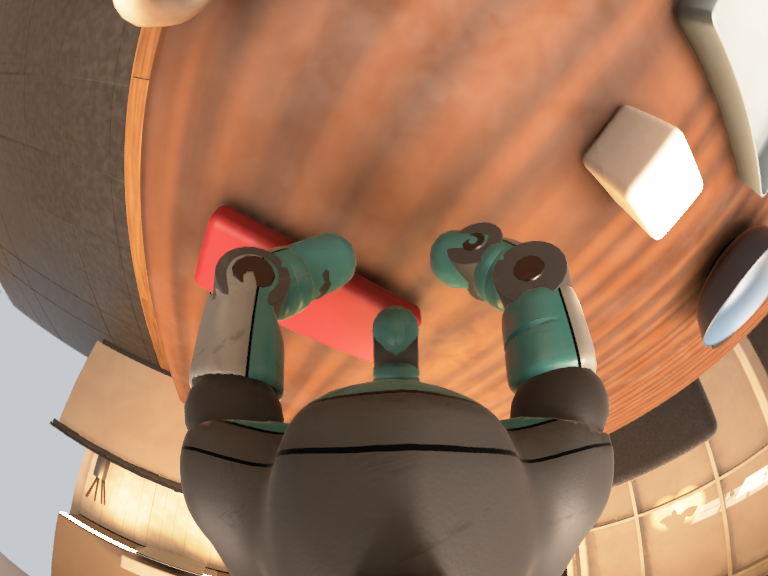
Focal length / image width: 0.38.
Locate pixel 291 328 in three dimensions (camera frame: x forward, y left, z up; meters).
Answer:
(0.183, 0.060, -0.026)

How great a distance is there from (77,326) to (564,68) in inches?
129.20

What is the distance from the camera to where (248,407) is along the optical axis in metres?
0.054

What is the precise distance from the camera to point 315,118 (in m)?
0.110

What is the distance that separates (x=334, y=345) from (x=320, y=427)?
0.549 feet

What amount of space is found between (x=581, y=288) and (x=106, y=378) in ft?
9.254

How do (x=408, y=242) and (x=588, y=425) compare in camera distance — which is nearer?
(x=588, y=425)

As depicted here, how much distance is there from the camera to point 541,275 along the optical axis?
0.235 feet

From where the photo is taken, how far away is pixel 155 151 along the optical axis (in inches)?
4.39

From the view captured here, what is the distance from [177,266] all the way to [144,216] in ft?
0.143

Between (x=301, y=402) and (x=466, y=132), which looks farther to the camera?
(x=301, y=402)

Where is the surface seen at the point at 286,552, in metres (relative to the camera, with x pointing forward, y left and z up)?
(0.023, 0.012, -0.032)

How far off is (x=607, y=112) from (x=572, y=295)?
0.369 ft

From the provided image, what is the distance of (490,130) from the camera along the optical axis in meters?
0.112

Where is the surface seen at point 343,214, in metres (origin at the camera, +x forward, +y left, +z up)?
(0.145, 0.021, 0.038)

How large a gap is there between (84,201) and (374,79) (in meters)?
1.647

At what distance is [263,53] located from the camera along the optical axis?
8.7 centimetres

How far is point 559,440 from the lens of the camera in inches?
1.62

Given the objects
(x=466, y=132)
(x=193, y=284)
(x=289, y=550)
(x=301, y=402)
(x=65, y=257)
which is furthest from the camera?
(x=65, y=257)

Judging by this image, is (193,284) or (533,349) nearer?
(533,349)

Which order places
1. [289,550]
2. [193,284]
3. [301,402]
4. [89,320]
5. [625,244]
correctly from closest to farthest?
[289,550] < [625,244] < [193,284] < [301,402] < [89,320]

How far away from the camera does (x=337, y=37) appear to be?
0.085m

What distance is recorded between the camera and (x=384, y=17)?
7.9 cm
